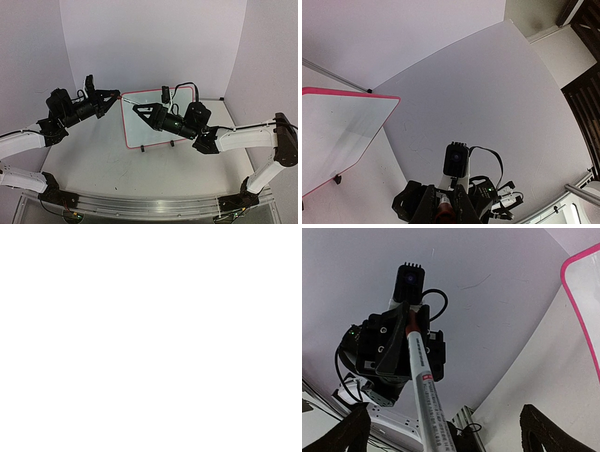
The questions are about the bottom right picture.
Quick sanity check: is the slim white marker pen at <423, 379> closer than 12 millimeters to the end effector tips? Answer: no
